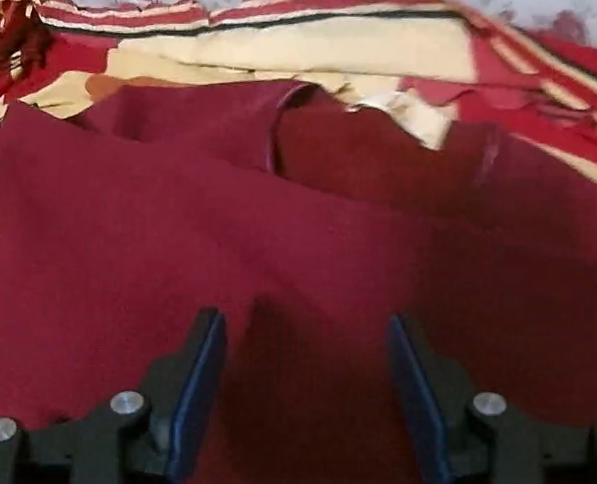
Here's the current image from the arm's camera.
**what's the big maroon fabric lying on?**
It's lying on a patterned red and cream cloth.

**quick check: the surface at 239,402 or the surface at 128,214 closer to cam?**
surface at 239,402

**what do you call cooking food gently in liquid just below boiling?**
simmering

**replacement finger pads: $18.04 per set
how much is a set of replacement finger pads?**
$18.04

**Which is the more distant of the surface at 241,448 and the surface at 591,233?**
surface at 591,233

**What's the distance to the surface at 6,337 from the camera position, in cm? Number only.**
15.0

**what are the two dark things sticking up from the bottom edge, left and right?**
They're the two fingers of a gripper.

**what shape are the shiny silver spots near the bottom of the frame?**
They're round.

